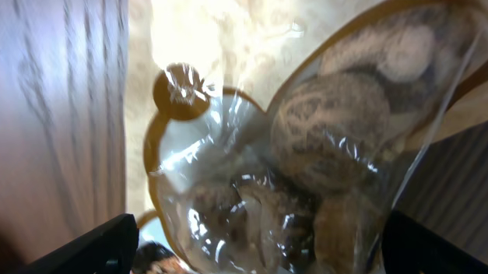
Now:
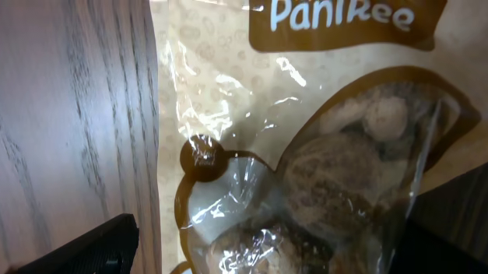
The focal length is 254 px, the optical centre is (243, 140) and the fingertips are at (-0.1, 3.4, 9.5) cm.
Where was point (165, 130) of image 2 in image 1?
[136, 55]
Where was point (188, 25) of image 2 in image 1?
out of view
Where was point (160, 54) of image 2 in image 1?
out of view
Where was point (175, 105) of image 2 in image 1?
[150, 25]
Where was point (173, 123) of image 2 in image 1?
[146, 48]
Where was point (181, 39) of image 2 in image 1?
out of view
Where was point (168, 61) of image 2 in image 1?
out of view
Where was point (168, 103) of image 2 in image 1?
[141, 21]
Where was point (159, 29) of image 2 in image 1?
out of view
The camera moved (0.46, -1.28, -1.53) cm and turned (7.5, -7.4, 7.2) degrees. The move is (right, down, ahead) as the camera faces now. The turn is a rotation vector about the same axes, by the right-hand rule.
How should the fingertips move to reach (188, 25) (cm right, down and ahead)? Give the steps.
In image 1: out of view, so can't triangulate
Depth by eye: about 10.3 cm
Right of the camera = (x - centre x) * depth / focal length = (188 - 243) * 10.3 / 254 = -2.2 cm
Down from the camera = (y - centre y) * depth / focal length = (25 - 140) * 10.3 / 254 = -4.7 cm
From the fingertips = (right, down, depth) - fingertips = (-2.2, -4.7, 10.3) - (-0.1, 3.4, 9.5) = (-2.1, -8.1, 0.8) cm
Between the fingers? no
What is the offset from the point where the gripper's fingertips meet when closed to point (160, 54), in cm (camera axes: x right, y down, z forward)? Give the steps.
In image 1: out of view, so can't triangulate
Depth by eye: about 11.2 cm
Right of the camera = (x - centre x) * depth / focal length = (160 - 243) * 11.2 / 254 = -3.7 cm
Down from the camera = (y - centre y) * depth / focal length = (54 - 140) * 11.2 / 254 = -3.8 cm
From the fingertips = (right, down, depth) - fingertips = (-3.7, -3.8, 11.2) - (-0.1, 3.4, 9.5) = (-3.6, -7.2, 1.7) cm
Between the fingers? no
